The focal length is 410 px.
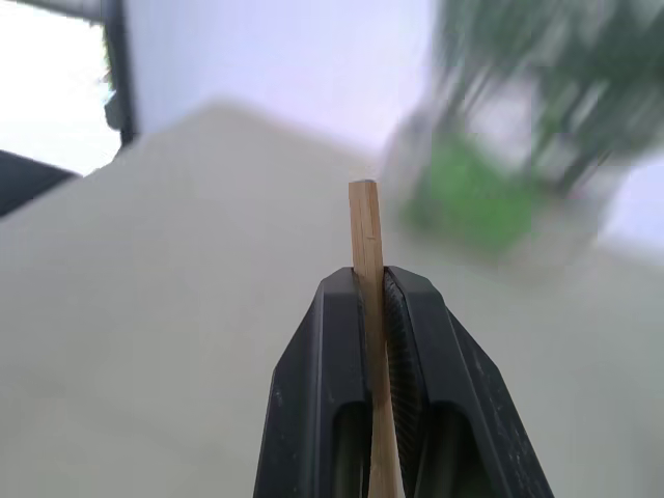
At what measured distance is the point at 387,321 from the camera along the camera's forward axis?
0.290 feet

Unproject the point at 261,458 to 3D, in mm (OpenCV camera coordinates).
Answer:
(-10, 28, 55)

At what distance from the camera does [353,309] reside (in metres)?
0.07

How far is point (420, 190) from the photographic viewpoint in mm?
377

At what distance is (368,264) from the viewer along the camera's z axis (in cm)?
9.5

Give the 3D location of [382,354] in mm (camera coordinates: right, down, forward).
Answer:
(11, 22, 87)

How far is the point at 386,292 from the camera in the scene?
0.297 feet

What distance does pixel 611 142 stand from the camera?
1.059 feet

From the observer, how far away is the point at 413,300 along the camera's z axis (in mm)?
74

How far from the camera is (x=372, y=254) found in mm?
96

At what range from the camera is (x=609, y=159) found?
33.4 cm
